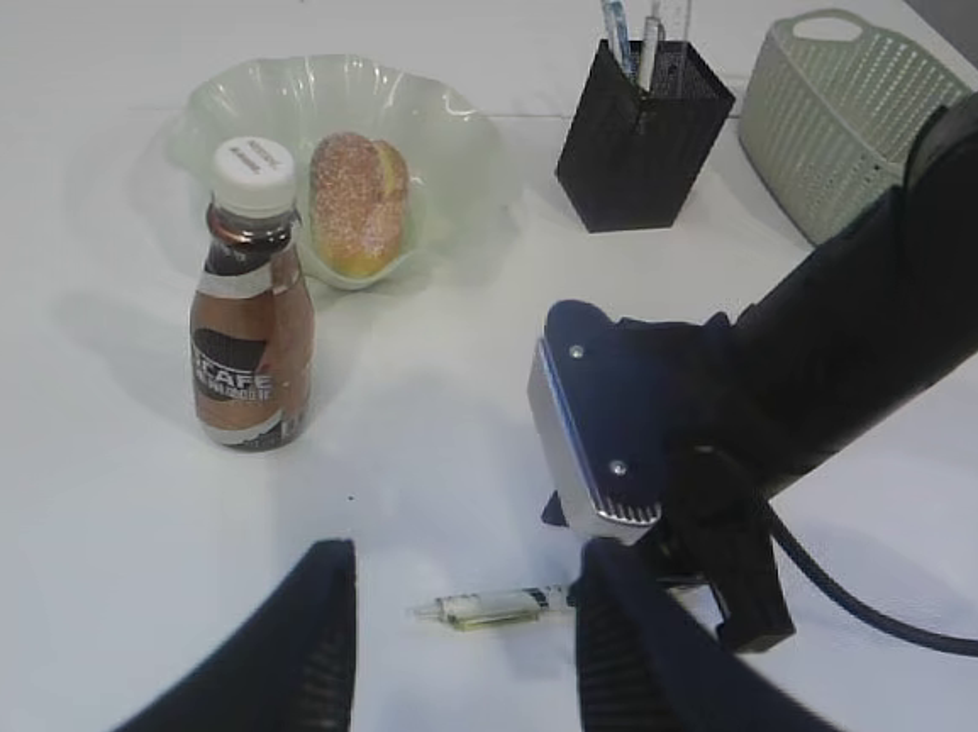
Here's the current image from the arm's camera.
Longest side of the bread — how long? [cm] 9 centimeters, roughly.
